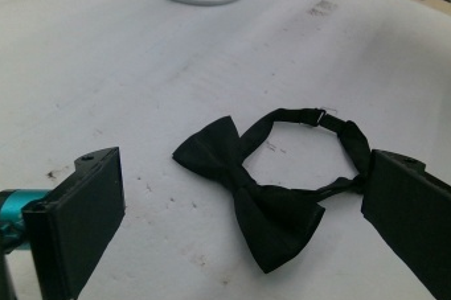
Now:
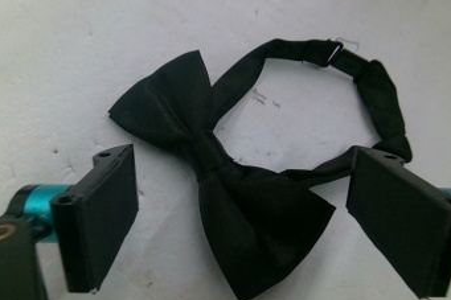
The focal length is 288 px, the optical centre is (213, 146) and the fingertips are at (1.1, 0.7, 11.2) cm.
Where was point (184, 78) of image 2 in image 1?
[221, 132]
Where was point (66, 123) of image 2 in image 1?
[145, 161]
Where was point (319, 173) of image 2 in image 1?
[318, 192]
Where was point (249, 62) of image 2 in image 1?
[263, 123]
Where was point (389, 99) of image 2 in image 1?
[363, 146]
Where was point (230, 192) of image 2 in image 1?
[255, 199]
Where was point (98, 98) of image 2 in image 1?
[164, 146]
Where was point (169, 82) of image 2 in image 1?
[212, 135]
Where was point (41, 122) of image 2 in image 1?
[129, 160]
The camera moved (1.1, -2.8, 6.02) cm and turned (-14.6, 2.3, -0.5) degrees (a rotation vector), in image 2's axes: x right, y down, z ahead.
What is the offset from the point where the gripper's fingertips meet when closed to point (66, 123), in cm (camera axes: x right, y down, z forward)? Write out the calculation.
Match in image 1: (145, 161)
Lens distortion: small
Without the rotation = (145, 161) rotated by (14.6, -2.3, 0.5) degrees = (131, 86)
Shift in x = 131 − 66 = 65 px
Pixels from centre = 131 − 213 = -82 px
Depth = (focal length × move right − pixels from centre × move ahead) ÷ shift = (288 × 1.1 − (-82) × 6.02) ÷ 65 = (316.8 − (-493.64)) ÷ 65 = 810.44 ÷ 65 = 12.5 cm
Right of the camera = (x − centre x) × depth ÷ focal length = (66 − 213) × 12.5 ÷ 288 = -6.4 cm
Down from the camera = (y − centre y) × depth ÷ focal length = (123 − 146) × 12.5 ÷ 288 = -1.0 cm
From the fingertips = (right, down, depth) − fingertips = (-6.4, -1.0, 12.5) − (1.1, 0.7, 11.2) = (-7.5, -1.7, 1.3) cm
Between the fingers? no
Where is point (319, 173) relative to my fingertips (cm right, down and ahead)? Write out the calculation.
Match in image 1: (318, 192)
Lens distortion: small
Without the rotation = (318, 192) rotated by (14.6, -2.3, 0.5) degrees = (304, 119)
Shift in y = 119 − 173 = -54 px
Pixels from centre = 119 − 146 = -27 px
Depth = (focal length × move down − pixels from centre × move ahead) ÷ shift = (288 × (-2.8) − (-27) × 6.02) ÷ (-54) = (-806.4 − (-162.54)) ÷ (-54) = -643.86 ÷ (-54) = 11.9 cm
Right of the camera = (x − centre x) × depth ÷ focal length = (319 − 213) × 11.9 ÷ 288 = 4.4 cm
Down from the camera = (y − centre y) × depth ÷ focal length = (173 − 146) × 11.9 ÷ 288 = 1.1 cm
From the fingertips = (right, down, depth) − fingertips = (4.4, 1.1, 11.9) − (1.1, 0.7, 11.2) = (3.3, 0.4, 0.7) cm
Between the fingers? maybe
